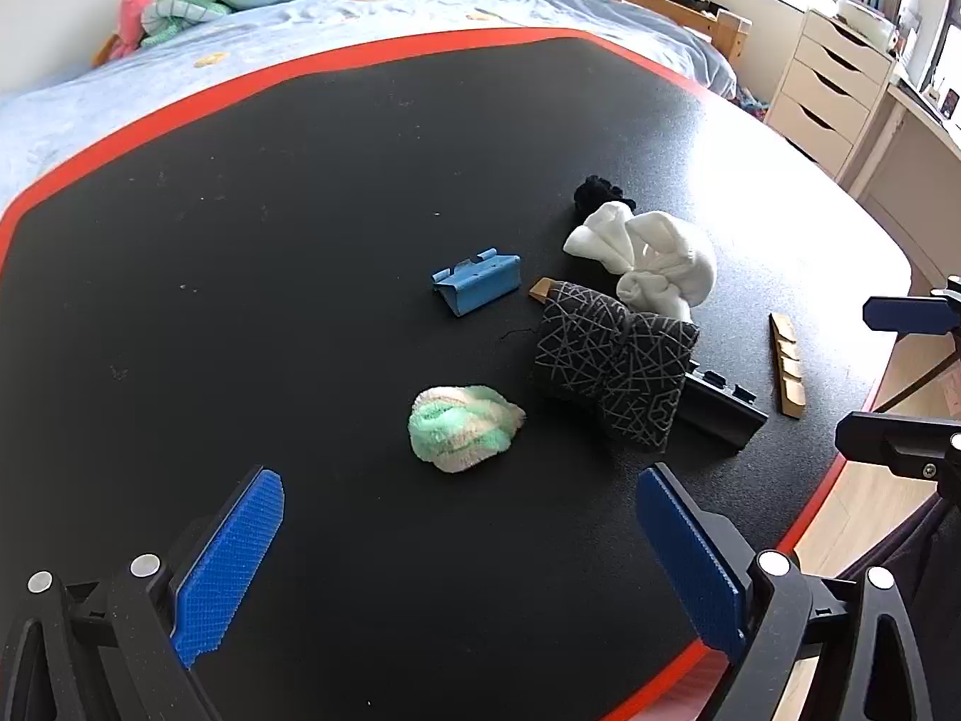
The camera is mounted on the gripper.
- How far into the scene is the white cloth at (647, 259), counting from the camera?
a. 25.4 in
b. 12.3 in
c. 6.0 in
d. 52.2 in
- c.
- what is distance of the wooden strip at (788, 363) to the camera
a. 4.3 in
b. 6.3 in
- b.
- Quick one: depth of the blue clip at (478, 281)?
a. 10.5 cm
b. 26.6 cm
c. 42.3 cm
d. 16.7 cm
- d.
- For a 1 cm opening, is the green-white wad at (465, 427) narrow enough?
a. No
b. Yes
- a.
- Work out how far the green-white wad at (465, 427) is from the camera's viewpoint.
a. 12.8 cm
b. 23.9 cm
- a.
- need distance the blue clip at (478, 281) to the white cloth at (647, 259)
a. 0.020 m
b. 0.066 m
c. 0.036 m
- b.
